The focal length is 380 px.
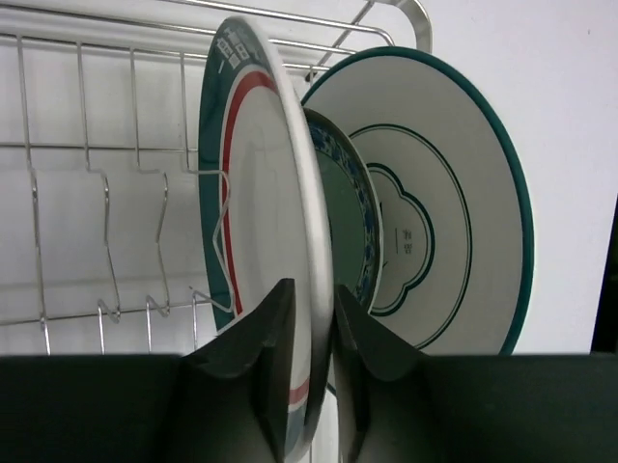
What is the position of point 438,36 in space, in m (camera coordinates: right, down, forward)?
(0.111, -0.182, 0.342)

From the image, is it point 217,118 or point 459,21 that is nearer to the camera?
point 217,118

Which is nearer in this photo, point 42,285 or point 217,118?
point 217,118

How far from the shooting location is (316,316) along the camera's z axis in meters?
0.107

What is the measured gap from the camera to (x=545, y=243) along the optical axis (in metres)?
0.422

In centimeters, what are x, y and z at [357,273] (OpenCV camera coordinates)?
(2.1, 1.9, 19.5)

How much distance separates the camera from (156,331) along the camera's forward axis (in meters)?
0.289

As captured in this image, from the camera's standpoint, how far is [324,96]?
228mm

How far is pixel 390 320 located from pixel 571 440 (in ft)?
0.625

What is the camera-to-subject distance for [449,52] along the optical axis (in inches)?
13.69

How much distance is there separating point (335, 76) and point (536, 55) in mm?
288

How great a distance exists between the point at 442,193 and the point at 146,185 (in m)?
0.205

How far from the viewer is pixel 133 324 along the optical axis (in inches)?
11.10

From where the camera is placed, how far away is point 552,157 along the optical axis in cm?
41.0

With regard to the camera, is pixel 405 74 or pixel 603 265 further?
pixel 603 265

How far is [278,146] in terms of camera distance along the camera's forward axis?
0.577 feet

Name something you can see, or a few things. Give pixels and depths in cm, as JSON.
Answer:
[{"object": "teal-blue patterned plate", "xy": [350, 222], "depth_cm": 20.0}, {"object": "dark motif", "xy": [432, 236], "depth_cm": 18.9}]

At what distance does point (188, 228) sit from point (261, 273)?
0.104m
